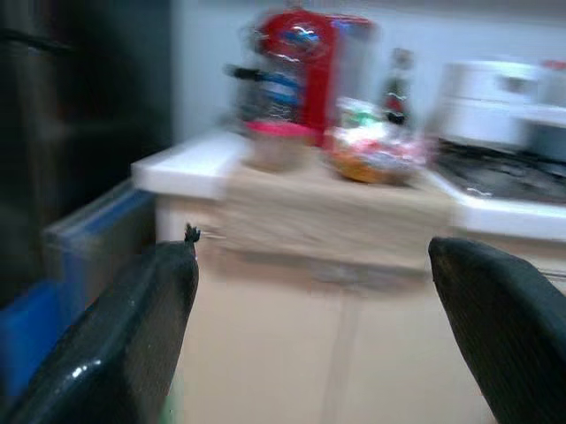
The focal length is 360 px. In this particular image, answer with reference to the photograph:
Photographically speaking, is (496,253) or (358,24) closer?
(496,253)

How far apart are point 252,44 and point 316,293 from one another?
1.705 feet

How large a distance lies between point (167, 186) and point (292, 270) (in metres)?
0.21

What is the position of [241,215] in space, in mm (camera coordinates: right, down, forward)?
(-59, 5, 479)

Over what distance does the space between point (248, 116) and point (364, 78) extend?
317mm

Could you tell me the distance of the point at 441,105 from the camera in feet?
2.66

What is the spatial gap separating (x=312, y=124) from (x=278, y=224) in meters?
0.35

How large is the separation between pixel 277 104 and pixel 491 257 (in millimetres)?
564

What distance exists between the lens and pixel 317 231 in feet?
1.57

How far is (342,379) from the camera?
1.989 feet

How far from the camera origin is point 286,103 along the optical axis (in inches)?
23.85

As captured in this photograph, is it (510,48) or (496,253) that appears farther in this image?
(510,48)

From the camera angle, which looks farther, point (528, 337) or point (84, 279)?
point (84, 279)

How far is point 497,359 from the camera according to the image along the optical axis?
0.07 metres

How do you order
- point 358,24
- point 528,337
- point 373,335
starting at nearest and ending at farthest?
point 528,337
point 373,335
point 358,24

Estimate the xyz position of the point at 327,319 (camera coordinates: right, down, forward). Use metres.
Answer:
(0.064, 0.168, 0.559)

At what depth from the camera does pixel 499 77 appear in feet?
2.34

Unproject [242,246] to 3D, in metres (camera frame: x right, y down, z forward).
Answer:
(-0.060, 0.047, 0.492)

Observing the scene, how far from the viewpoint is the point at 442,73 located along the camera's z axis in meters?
0.90

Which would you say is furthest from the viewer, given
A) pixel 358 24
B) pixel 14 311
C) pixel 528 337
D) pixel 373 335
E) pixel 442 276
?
pixel 358 24

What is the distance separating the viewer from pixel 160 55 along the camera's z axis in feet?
2.68

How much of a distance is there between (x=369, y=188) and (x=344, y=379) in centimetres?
33.9

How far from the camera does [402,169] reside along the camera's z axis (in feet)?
1.58
